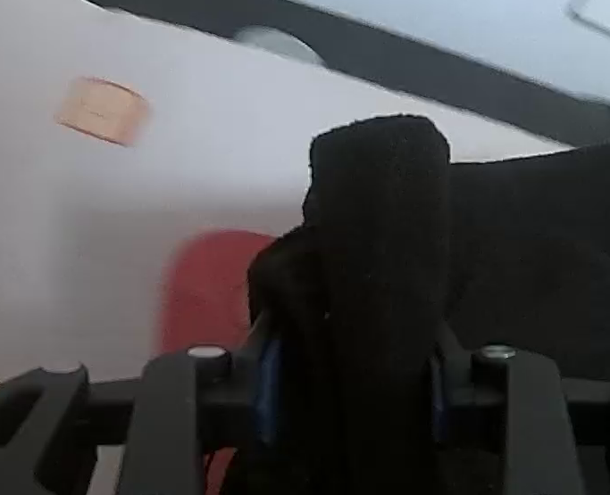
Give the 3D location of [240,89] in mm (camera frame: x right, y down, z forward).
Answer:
(-39, -94, 392)

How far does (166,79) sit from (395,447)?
30.3 cm

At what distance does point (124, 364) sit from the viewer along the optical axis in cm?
25.8

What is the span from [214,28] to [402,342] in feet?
1.170

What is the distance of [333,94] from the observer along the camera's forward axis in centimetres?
42.4

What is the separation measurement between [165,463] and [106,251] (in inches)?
8.86

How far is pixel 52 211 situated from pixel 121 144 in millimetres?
60

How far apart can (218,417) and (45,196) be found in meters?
0.226

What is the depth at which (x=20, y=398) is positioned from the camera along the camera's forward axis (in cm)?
8.9

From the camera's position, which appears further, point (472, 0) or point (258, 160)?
point (472, 0)

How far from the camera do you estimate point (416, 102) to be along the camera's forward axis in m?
0.458

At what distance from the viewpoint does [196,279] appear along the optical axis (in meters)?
0.298

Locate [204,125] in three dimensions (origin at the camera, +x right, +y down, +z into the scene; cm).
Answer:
(-5.6, -6.7, 36.1)

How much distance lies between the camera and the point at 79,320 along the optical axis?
0.261 meters

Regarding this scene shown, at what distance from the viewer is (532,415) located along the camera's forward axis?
0.082 metres

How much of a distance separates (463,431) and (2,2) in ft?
1.153

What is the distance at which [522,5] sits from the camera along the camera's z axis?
1.638ft

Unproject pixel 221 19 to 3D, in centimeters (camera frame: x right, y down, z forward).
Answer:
(-5.9, -15.6, 44.0)

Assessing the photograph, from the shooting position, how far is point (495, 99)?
507mm
